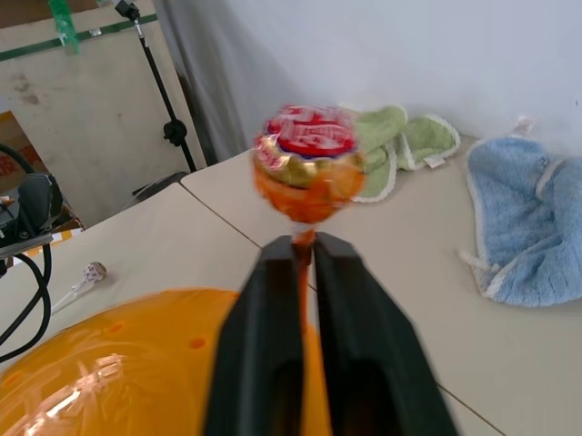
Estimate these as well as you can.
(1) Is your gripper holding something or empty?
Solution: Holding something
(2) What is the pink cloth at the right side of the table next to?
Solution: The cloth there is blue, not pink; it's near a green one
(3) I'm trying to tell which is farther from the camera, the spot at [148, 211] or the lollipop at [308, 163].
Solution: the spot at [148, 211]
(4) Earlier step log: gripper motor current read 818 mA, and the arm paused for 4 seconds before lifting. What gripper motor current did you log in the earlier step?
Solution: The gripper motor current I logged was 818 mA.
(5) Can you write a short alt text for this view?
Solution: A gripper holds up a wrapped lollipop above a pale table with cloths and a shiny orange object.
